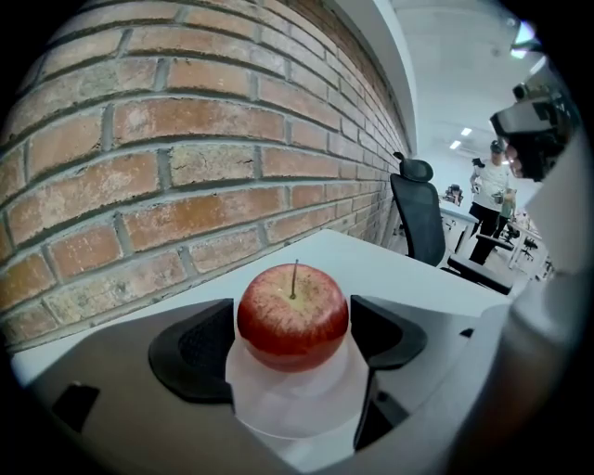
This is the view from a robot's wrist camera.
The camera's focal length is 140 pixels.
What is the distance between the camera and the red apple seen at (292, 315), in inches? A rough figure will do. Approx. 3 in
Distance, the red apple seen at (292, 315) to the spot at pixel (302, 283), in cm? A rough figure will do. Approx. 2 cm
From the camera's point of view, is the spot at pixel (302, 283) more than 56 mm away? Yep
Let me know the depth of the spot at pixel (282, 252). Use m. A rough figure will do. Approx. 0.26 m
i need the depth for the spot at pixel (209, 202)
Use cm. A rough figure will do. Approx. 16 cm
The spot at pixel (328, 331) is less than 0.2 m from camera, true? Yep
